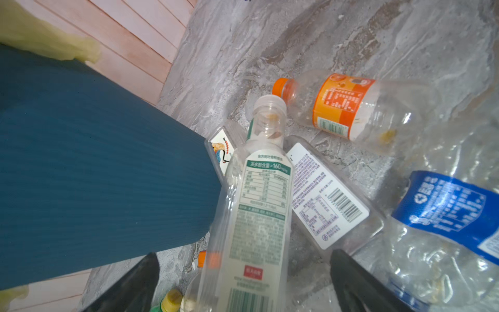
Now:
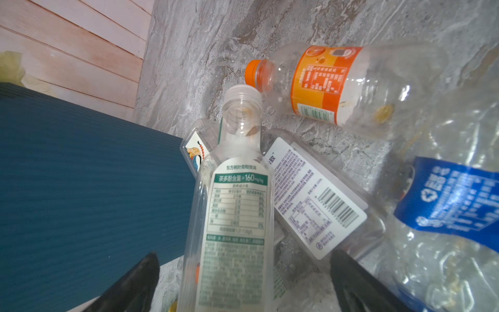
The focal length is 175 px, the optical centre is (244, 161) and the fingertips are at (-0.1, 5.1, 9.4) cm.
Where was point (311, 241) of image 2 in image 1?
[318, 233]
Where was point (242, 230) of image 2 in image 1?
[268, 205]
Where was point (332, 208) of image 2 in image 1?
[340, 205]
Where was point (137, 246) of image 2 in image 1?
[159, 220]
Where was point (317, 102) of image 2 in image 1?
[335, 117]
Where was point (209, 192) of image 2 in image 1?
[242, 173]
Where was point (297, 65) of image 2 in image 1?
[321, 86]
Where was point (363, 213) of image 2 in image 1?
[366, 211]
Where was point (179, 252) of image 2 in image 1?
[185, 239]
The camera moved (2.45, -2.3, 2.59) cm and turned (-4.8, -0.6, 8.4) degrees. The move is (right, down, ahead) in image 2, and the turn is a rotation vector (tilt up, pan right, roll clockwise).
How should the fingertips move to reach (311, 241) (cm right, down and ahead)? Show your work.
Same point in image 1: (318, 233)
Lens distortion: small
Without the rotation = (318, 233) rotated by (4.8, 0.6, -8.4) degrees = (327, 205)
Parallax in y = 205 - 241 = -36 px
Pixels from centre = 205 - 161 = 44 px
Depth = (focal length · move down - pixels from centre · move ahead) / parallax = (175 · (-2.3) - 44 · 2.59) / (-36) = (-402.5 - 113.96) / (-36) = -516.46 / (-36) = 14.3 cm
Right of the camera ≈ 5.5 cm
Down from the camera ≈ 6.1 cm
From the fingertips = (right, down, depth) - fingertips = (5.5, 6.1, 14.3) - (-0.1, 5.1, 9.4) = (5.6, 1.0, 4.9) cm
Would closing now pinch that exact spot? no
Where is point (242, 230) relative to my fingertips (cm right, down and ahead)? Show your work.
Same point in image 1: (268, 205)
Lens distortion: small
Without the rotation = (268, 205) rotated by (4.8, 0.6, -8.4) degrees = (274, 186)
Parallax in y = 186 - 230 = -44 px
Pixels from centre = 186 - 161 = 25 px
Depth = (focal length · move down - pixels from centre · move ahead) / parallax = (175 · (-2.3) - 25 · 2.59) / (-44) = (-402.5 - 64.75) / (-44) = -467.25 / (-44) = 10.6 cm
Right of the camera ≈ -0.1 cm
Down from the camera ≈ 3.9 cm
From the fingertips = (right, down, depth) - fingertips = (-0.1, 3.9, 10.6) - (-0.1, 5.1, 9.4) = (0.0, -1.2, 1.2) cm
Would closing now pinch that exact spot? no
